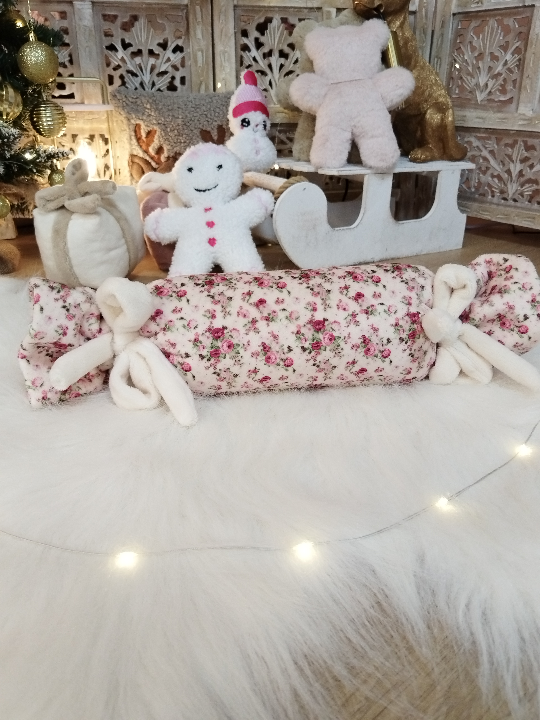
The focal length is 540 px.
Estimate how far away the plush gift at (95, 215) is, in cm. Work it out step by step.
Opposite edges: (79, 157), (79, 286)
Real size: about 20.3 cm
Size in pixels = 286 - 157 = 129 px
Depth = focal length * real size / size in pixels = 540 * 20.3 / 129 = 85.0 cm
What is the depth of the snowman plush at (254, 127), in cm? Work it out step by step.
Opposite edges: (245, 70), (265, 172)
Real size: about 19.0 cm
Size in pixels = sqrt((265 - 245)^2 + (172 - 70)^2) = 104 px
Depth = focal length * real size / size in pixels = 540 * 19.0 / 104 = 98.7 cm
